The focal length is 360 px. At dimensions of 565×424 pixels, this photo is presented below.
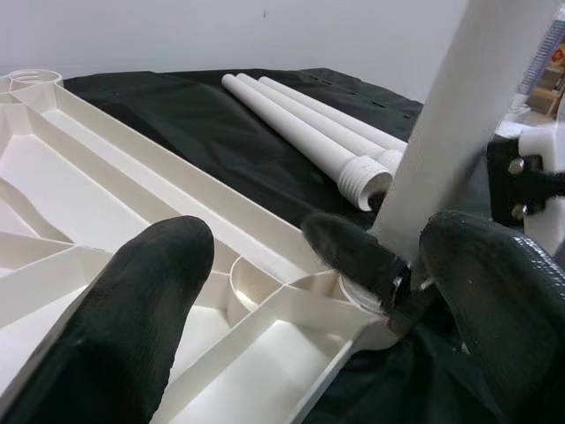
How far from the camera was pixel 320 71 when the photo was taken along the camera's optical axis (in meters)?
0.68

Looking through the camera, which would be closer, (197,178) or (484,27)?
(484,27)

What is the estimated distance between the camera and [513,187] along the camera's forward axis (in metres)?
0.16

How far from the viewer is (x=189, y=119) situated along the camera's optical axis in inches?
16.60

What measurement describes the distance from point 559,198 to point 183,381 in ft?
0.60

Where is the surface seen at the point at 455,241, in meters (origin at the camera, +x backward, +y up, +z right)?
(-0.084, -0.007, 0.042)

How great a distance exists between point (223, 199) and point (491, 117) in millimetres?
193

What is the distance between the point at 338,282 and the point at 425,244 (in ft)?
0.42

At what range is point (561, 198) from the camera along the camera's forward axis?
0.15 metres

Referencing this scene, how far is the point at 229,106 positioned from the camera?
0.46 m

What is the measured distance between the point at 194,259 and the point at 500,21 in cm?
16.2

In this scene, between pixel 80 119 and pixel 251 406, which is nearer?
pixel 251 406

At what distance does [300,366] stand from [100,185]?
217 mm

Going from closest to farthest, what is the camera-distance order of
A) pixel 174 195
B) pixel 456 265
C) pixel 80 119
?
pixel 456 265 → pixel 174 195 → pixel 80 119

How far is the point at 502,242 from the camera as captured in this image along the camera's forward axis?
0.07 metres

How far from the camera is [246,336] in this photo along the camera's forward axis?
187 millimetres

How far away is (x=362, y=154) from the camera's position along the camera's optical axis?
383 mm

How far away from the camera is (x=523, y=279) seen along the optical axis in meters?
0.06

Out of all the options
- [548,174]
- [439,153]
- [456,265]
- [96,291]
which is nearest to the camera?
[96,291]

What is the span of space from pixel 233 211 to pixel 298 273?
0.07 meters

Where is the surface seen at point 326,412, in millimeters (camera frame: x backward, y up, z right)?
(-182, -104, 23)

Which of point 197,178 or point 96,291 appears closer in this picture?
point 96,291

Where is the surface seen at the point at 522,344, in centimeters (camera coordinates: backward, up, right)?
(-6.3, -2.4, 4.3)
